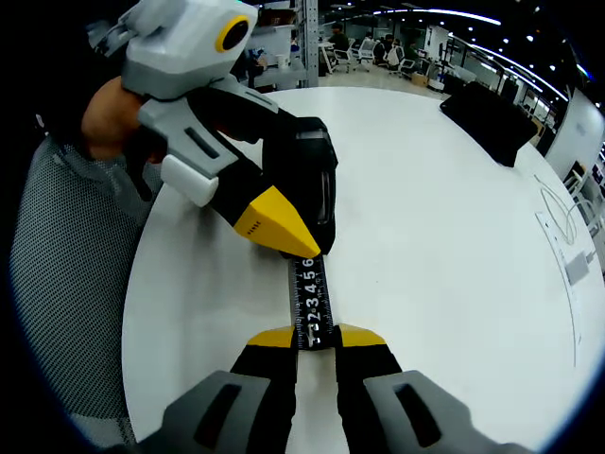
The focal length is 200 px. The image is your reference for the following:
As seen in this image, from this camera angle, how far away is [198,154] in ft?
0.280

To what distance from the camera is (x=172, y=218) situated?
186mm

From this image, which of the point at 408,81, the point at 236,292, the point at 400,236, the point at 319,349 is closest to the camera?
the point at 319,349

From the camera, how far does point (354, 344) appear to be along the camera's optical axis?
0.081 metres

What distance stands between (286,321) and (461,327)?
0.138m

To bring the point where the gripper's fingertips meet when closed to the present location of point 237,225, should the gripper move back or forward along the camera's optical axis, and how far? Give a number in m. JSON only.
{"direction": "back", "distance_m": 0.021}

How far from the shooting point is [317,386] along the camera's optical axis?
10.2 cm

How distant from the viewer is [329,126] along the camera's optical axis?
273 mm

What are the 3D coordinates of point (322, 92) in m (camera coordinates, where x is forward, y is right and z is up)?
(0.378, 0.028, 0.322)

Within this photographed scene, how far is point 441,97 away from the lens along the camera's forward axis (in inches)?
101.14

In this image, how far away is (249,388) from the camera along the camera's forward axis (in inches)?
1.99

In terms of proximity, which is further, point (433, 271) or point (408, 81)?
point (408, 81)

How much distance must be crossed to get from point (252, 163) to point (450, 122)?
0.450m

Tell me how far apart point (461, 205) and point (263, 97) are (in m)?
0.233

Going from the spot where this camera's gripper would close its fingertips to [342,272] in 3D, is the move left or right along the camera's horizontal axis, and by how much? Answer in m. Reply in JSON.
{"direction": "right", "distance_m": 0.020}

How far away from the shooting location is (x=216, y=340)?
119 mm

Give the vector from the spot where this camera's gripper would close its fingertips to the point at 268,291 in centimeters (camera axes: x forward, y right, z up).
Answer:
(1.5, -3.4, 1.9)

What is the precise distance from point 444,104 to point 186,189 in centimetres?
55.2

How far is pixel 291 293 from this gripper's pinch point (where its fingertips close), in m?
0.028

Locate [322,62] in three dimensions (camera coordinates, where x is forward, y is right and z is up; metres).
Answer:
(2.885, 0.238, 3.325)

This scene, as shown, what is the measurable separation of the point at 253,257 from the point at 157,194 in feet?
0.659

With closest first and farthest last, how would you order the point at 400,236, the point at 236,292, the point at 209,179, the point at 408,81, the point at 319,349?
1. the point at 209,179
2. the point at 319,349
3. the point at 236,292
4. the point at 400,236
5. the point at 408,81

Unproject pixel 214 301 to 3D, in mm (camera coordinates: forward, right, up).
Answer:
(136, -75, -53)

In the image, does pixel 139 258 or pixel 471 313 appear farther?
pixel 139 258

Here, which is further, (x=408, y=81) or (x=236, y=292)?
(x=408, y=81)

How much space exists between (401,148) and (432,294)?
196mm

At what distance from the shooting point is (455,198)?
0.610 feet
